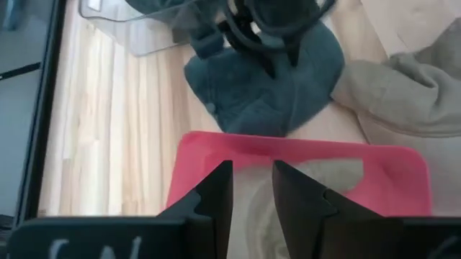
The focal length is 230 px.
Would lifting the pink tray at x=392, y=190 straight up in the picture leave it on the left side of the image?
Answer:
No
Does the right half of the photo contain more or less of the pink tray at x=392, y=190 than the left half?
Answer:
More
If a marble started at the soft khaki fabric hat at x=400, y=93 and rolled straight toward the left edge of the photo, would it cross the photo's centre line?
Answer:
Yes
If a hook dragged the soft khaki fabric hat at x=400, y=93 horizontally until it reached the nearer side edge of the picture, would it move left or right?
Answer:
Right
